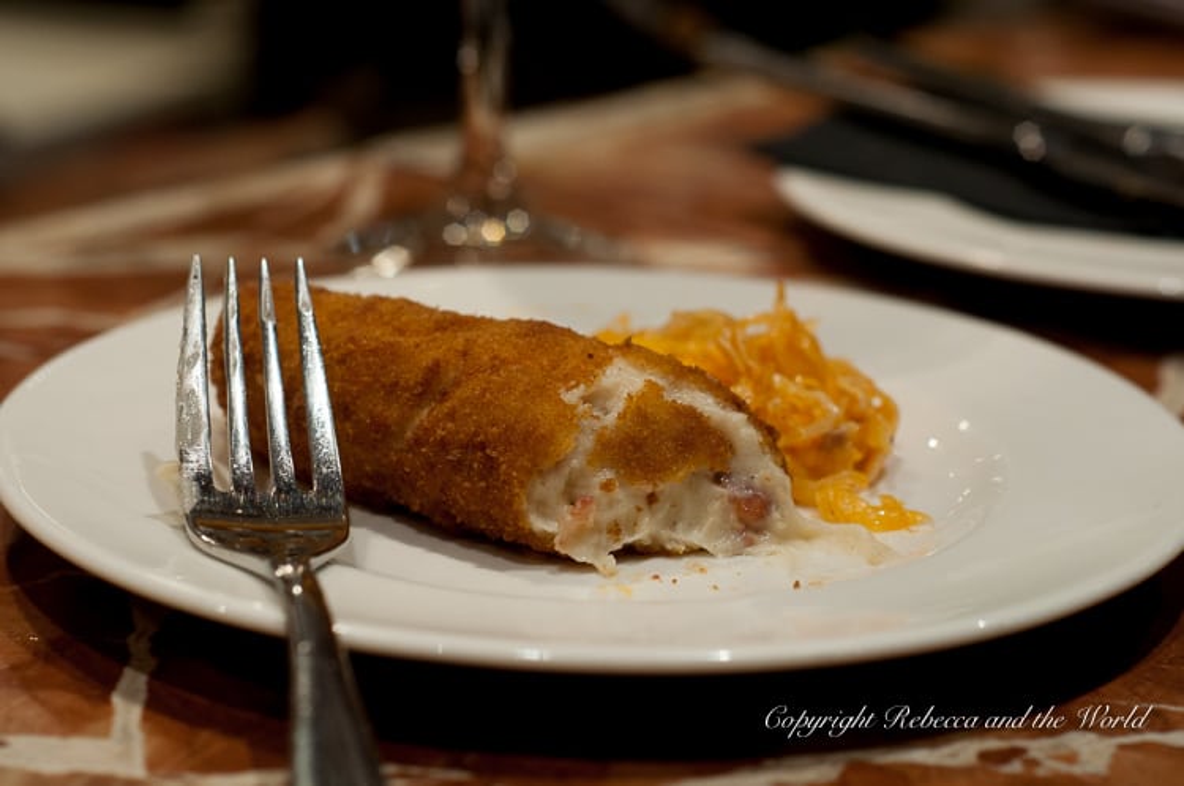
Please, the length of the glass base? Measure in mm. A rough figure will do. Number only.
Answer: 64
I'd like to know the width of the breaded croquette. Measure in mm. A rough figure will do. Number only.
Answer: 32
For my lab report, what is the width of the fork tines? Measure in mm. A rough figure will do. Number only.
Answer: 22
What's the distance from my viewpoint to the shredded orange cheese? Measure in mm. A rough figure will do. Number only.
Answer: 344
Which object lies further away from the lens, the fork tines or the glass base?
Answer: glass base
